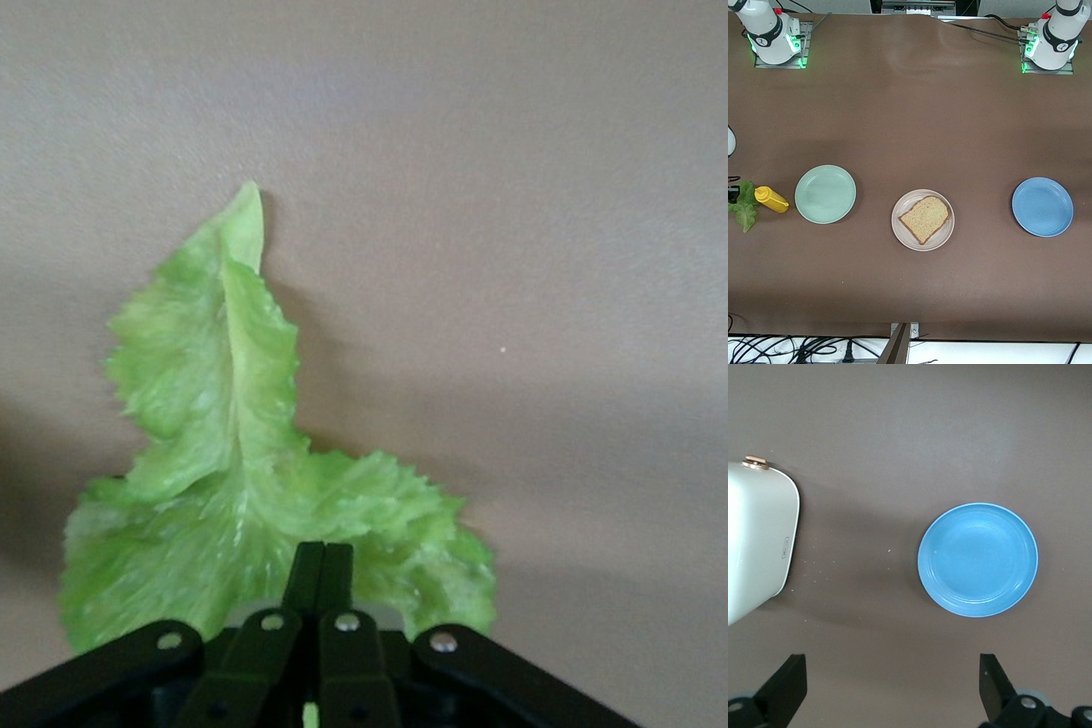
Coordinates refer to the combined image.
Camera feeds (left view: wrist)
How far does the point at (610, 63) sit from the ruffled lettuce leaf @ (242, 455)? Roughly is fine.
152 mm.
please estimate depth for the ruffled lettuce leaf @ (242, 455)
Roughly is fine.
171 mm.
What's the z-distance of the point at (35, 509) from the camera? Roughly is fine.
182 mm.
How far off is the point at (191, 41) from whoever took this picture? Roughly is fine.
164 mm.
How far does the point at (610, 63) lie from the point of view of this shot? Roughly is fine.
162 mm.
